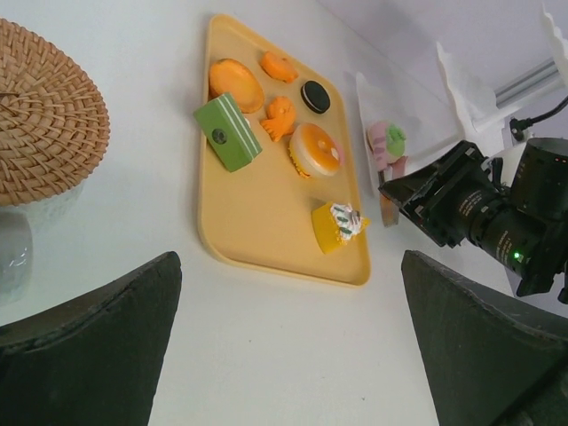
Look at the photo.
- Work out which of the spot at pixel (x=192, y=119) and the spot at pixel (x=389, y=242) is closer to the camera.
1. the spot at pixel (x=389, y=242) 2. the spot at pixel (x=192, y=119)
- 2
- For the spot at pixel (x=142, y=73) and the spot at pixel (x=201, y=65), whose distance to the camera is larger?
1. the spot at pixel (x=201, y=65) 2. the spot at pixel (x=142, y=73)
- 1
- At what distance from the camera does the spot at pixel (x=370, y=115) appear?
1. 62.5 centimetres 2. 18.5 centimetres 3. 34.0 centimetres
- 1
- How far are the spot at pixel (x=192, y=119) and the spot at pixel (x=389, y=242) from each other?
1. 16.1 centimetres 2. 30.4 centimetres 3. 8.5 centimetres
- 2
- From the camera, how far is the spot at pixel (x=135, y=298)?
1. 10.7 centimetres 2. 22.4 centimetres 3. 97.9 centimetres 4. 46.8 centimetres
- 1
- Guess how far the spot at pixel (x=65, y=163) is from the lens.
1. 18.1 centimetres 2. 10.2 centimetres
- 1
